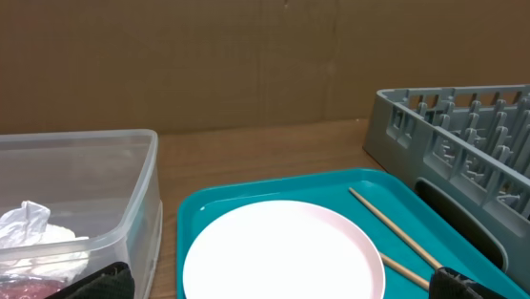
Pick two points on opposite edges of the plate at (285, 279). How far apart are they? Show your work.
Actual span ≈ 18.6 cm
Edge pixels: (183, 271), (383, 269)
Span in the image = √((383 - 183)² + (271 - 269)²) = 200 px
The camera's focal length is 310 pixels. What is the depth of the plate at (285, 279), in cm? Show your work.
Depth = focal length × actual span / span in the image = 310 × 18.6 / 200 = 28.8 cm
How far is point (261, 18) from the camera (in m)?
0.537
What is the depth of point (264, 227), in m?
0.353
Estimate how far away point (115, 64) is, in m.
0.512
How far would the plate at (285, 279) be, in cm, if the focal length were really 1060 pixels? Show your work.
Depth = focal length × actual span / span in the image = 1060 × 18.6 / 200 = 98.6 cm
